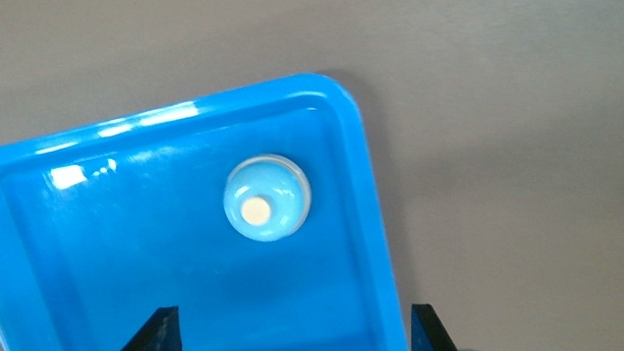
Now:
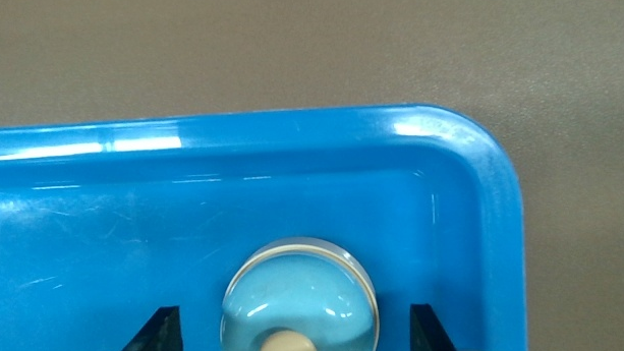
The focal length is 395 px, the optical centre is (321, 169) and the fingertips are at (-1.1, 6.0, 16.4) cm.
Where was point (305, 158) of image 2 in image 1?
[252, 111]
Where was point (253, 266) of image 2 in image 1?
[237, 171]
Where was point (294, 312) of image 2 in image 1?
[257, 190]
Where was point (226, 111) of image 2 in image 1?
[209, 91]
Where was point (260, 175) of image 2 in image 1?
[233, 124]
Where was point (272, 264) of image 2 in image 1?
[246, 169]
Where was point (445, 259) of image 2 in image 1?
[335, 155]
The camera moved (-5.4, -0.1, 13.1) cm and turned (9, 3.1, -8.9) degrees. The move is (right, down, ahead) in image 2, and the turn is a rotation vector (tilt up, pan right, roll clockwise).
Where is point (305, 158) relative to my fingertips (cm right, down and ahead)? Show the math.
Match in image 1: (252, 111)
Lens distortion: small
Without the rotation = (252, 111) rotated by (-9, -3.1, 8.9) degrees = (236, 161)
Shift in x = 236 − 305 = -69 px
Pixels from centre = 236 − 321 = -85 px
Depth = (focal length × move right − pixels from centre × move ahead) / shift = (395 × (-5.4) − (-85) × 13.1) / (-69) = (-2133 − (-1113.5)) / (-69) = -1019.5 / (-69) = 14.8 cm
Right of the camera = (x − centre x) × depth / focal length = (305 − 321) × 14.8 / 395 = -0.6 cm
Down from the camera = (y − centre y) × depth / focal length = (158 − 169) × 14.8 / 395 = -0.4 cm
Offset = (right, down, depth) − fingertips = (-0.6, -0.4, 14.8) − (-1.1, 6.0, 16.4) = (0.5, -6.4, -1.6) cm
If I closed now, would that point be between the fingertips? no
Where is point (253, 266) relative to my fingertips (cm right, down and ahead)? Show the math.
Match in image 1: (237, 171)
Lens distortion: small
Without the rotation = (237, 171) rotated by (-9, -3.1, 8.9) degrees = (209, 219)
Shift in y = 219 − 266 = -47 px
Pixels from centre = 219 − 169 = 50 px
Depth = (focal length × move down − pixels from centre × move ahead) / shift = (395 × (-0.1) − 50 × 13.1) / (-47) = (-39.5 − 655) / (-47) = -694.5 / (-47) = 14.8 cm
Right of the camera = (x − centre x) × depth / focal length = (253 − 321) × 14.8 / 395 = -2.5 cm
Down from the camera = (y − centre y) × depth / focal length = (266 − 169) × 14.8 / 395 = 3.6 cm
Offset = (right, down, depth) − fingertips = (-2.5, 3.6, 14.8) − (-1.1, 6.0, 16.4) = (-1.4, -2.4, -1.6) cm
If I closed now, would that point be between the fingertips? no
